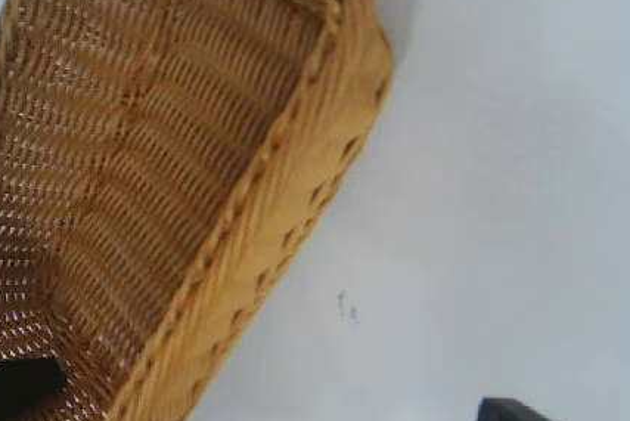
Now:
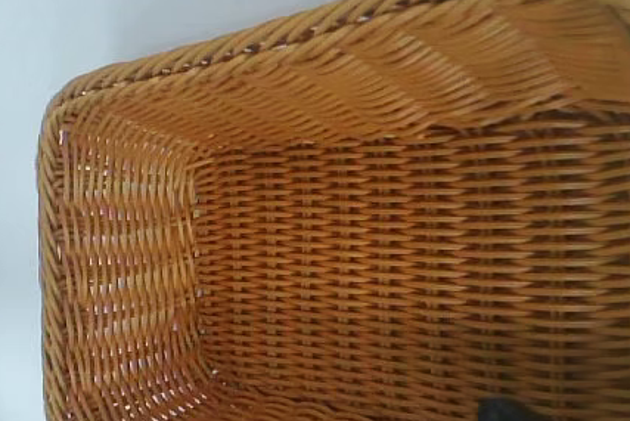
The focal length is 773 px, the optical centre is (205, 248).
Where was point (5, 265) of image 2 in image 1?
out of view
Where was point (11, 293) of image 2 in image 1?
out of view
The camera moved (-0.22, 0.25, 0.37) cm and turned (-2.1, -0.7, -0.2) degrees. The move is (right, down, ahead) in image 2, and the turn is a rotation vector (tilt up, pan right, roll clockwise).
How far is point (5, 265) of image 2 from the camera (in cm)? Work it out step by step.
In image 1: out of view, so can't triangulate
Estimated depth ≈ 59.3 cm
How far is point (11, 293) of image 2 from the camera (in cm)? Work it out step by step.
In image 1: out of view, so can't triangulate
Estimated depth ≈ 58.6 cm
